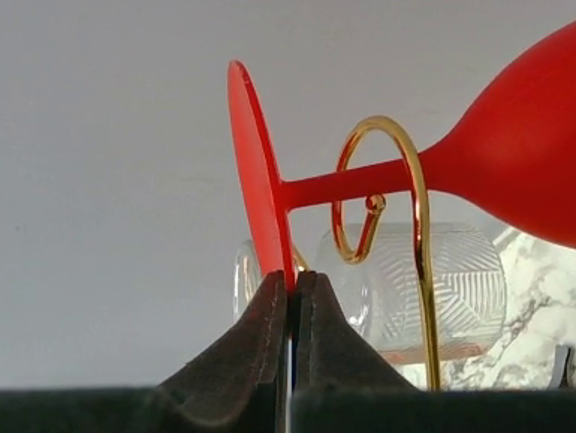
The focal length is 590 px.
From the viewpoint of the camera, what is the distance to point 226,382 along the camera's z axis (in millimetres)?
82

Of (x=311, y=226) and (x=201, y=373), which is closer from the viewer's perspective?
(x=201, y=373)

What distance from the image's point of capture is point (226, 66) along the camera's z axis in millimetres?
381

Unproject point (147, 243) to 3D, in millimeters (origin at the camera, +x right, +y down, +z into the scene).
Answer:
(-128, 24, 545)

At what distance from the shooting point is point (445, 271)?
0.257 m

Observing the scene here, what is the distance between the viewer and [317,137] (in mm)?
453

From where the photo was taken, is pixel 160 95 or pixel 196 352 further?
pixel 196 352

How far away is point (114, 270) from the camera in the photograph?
57.6 centimetres

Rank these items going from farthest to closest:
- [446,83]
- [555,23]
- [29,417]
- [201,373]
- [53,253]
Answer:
[53,253]
[446,83]
[555,23]
[201,373]
[29,417]

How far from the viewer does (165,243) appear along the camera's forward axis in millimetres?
550

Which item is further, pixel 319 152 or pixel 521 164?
pixel 319 152

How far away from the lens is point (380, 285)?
0.245m

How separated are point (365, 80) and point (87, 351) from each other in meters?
0.496

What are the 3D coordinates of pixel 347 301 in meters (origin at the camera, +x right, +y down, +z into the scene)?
(0.026, 0.037, 0.252)

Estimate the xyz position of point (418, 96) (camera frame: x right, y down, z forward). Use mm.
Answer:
(97, -89, 430)

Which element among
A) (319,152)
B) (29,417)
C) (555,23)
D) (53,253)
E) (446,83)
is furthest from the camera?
(53,253)

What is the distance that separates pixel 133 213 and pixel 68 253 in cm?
8.3

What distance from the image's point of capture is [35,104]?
385mm

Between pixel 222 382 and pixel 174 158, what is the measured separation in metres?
0.382

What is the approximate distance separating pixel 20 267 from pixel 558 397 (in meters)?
0.571

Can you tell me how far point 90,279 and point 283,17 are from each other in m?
0.346

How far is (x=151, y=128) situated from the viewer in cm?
41.9

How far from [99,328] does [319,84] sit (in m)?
0.415
